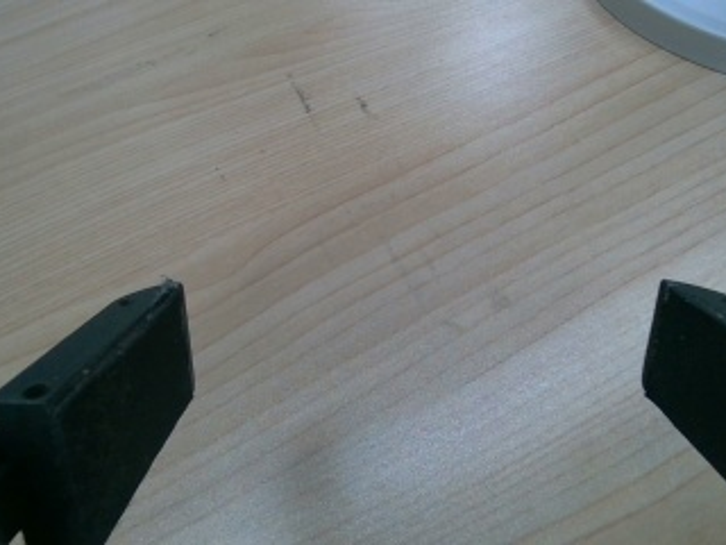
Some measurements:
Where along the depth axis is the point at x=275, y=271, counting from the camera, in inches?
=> Roughly 6.6 inches.
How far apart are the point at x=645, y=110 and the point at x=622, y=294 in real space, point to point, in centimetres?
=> Roughly 7.8 centimetres.
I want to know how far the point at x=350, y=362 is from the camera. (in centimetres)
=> Roughly 14.9 centimetres.
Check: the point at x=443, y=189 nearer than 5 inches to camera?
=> No.
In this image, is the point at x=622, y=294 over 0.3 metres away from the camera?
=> No.
